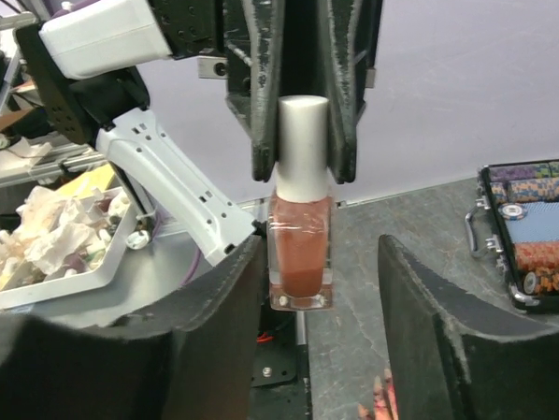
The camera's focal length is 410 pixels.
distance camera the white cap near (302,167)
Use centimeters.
11.4 centimeters

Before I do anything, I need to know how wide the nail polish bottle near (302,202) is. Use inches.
0.7 inches

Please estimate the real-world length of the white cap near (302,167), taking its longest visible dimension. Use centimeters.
3.0 centimeters

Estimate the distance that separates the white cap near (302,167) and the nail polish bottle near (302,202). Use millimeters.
10 millimeters

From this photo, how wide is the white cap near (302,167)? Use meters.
0.013 meters

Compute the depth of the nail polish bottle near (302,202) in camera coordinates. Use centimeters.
11.6 centimeters

